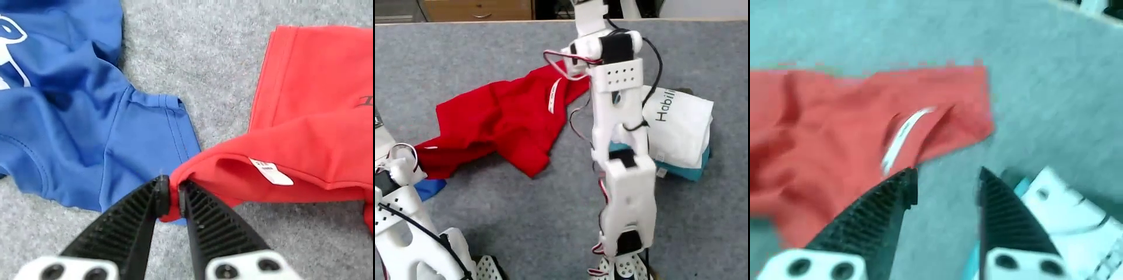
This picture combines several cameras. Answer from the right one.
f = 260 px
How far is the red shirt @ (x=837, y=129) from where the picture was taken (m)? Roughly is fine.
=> 0.28m
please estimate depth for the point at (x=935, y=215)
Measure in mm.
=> 276mm
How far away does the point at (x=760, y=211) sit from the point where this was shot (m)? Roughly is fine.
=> 0.27m
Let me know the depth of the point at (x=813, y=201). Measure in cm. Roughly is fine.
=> 27cm
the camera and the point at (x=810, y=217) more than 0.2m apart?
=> Yes
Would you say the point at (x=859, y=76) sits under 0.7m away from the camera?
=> Yes
